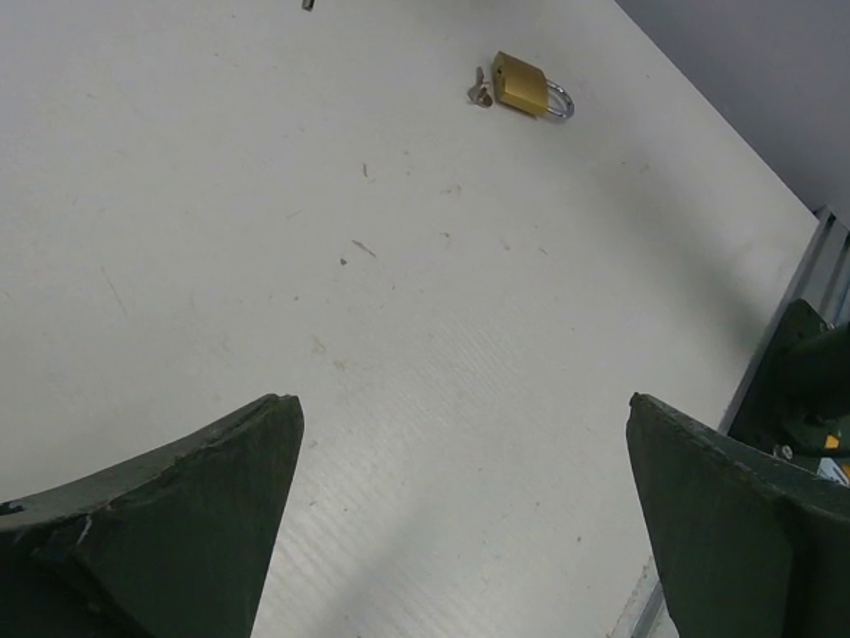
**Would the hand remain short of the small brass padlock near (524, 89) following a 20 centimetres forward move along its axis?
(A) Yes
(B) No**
(A) Yes

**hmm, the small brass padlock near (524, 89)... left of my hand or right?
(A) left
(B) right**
(B) right

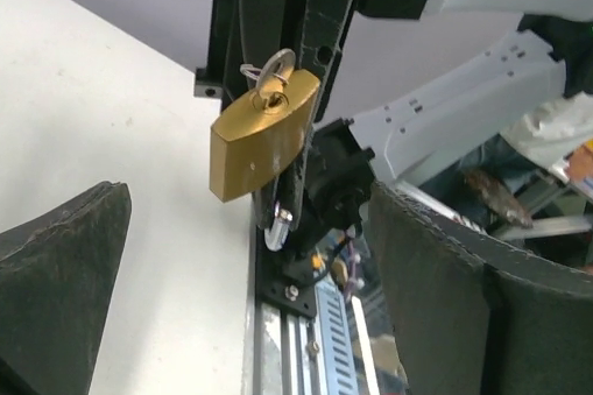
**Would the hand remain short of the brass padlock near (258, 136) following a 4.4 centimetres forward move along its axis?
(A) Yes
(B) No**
(B) No

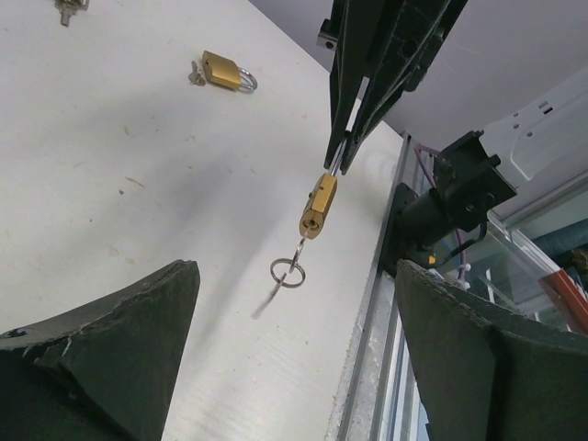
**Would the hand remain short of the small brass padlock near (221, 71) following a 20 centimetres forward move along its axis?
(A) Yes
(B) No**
(A) Yes

